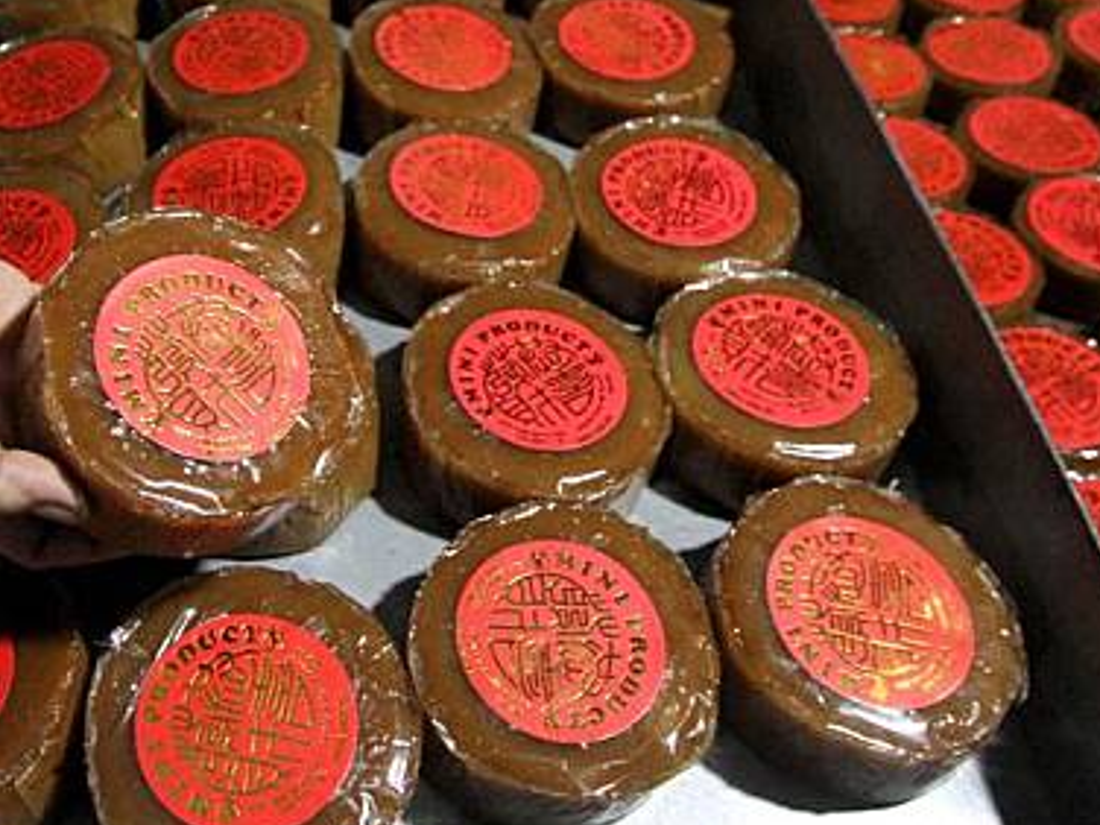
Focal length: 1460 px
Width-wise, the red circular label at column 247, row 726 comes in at 60 mm.
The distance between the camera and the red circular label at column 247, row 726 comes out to 388 mm.
